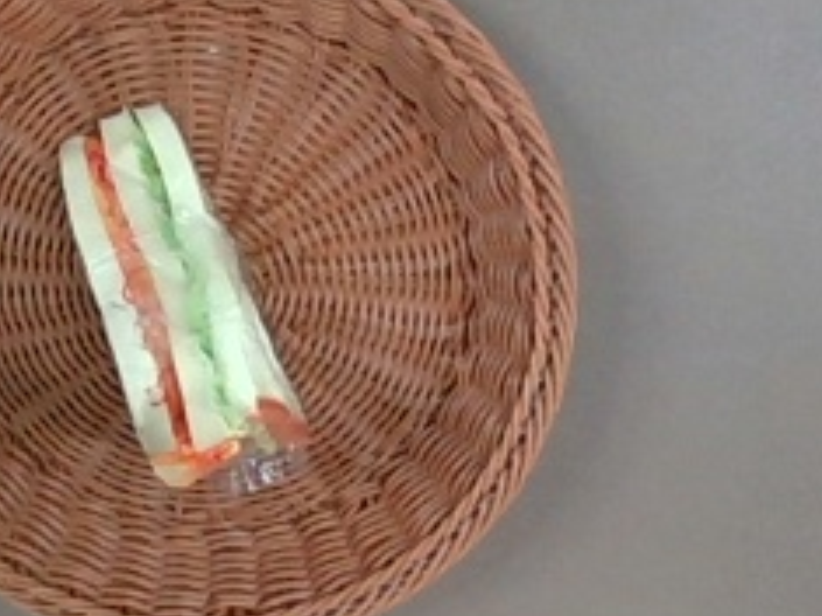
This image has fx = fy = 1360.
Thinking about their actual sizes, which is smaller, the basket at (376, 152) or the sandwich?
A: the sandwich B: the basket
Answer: A
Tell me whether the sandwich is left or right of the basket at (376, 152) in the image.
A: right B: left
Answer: B
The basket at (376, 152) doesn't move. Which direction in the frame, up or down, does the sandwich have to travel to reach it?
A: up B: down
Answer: A
